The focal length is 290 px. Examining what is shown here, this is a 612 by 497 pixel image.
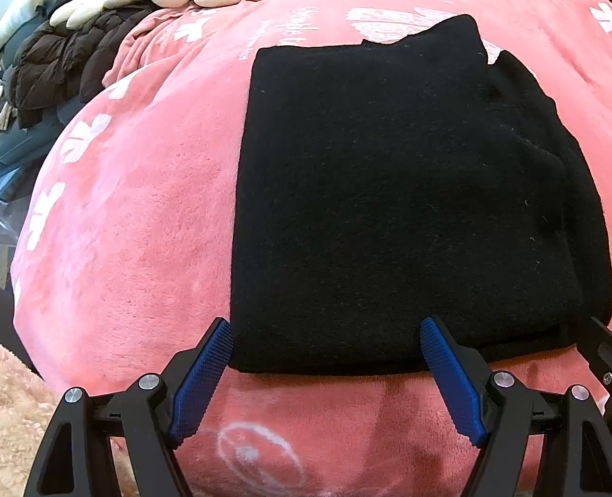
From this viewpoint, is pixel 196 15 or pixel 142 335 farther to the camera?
pixel 196 15

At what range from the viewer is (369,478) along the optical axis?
4.39 inches

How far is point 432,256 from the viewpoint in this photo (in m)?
0.120

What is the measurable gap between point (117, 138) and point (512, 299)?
1.530 ft

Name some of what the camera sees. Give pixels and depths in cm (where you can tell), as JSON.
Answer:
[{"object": "dark puffer jacket", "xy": [66, 60]}, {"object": "pink plush blanket", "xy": [146, 221], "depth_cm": 20.1}, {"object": "black knit garment", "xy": [401, 192], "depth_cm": 12.7}]

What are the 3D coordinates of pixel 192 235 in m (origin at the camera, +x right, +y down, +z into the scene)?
(-0.075, -0.008, 0.183)

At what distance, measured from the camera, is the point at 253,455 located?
0.125m

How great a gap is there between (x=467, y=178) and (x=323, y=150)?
0.238 ft

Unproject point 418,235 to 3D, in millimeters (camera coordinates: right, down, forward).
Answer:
(50, -6, 123)

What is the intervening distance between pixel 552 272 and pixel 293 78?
201 millimetres

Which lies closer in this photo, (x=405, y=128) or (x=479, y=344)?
(x=479, y=344)

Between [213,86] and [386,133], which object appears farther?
[213,86]

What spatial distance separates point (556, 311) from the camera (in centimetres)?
9.9

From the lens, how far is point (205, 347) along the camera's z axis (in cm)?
9.3

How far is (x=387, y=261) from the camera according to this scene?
0.123m

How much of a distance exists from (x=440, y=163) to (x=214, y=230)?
13.7 cm

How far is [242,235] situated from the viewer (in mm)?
142

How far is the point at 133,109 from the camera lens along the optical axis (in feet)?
1.277
